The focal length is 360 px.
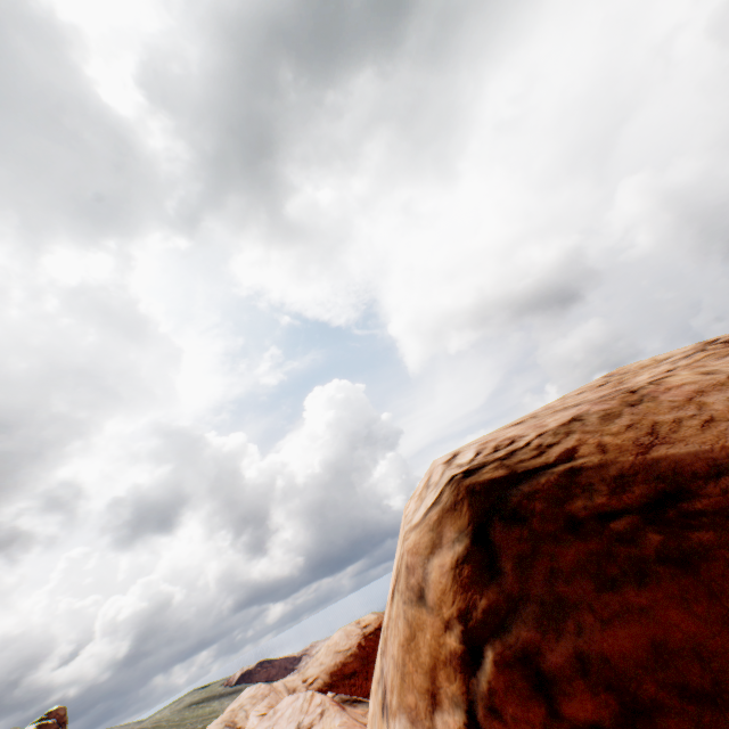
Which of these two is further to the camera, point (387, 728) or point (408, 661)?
point (387, 728)

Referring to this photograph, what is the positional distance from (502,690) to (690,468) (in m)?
2.23

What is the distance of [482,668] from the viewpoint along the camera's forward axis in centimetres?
262

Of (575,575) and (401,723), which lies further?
(401,723)

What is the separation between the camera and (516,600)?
271 cm

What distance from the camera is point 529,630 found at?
8.44 ft

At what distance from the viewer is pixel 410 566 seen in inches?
139

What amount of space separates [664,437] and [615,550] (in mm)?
1442

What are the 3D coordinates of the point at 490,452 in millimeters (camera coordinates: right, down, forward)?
(1493, 1047, 4324)

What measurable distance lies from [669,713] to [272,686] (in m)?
33.0

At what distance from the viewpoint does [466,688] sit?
8.89 feet

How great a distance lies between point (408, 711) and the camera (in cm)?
320

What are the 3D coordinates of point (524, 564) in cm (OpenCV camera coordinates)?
(124, 155, 283)

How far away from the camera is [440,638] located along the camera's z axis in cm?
303

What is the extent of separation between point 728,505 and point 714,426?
1.13 meters

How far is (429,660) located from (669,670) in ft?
5.58

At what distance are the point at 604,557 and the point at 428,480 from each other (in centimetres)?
224

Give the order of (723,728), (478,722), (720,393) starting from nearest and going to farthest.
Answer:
(723,728), (478,722), (720,393)

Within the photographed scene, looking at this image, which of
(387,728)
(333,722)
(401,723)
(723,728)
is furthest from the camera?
(333,722)

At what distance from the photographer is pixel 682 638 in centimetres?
221

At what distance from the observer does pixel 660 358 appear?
28.8 ft

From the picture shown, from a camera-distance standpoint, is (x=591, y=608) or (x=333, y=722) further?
(x=333, y=722)

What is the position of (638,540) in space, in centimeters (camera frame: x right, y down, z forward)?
(195, 125, 260)
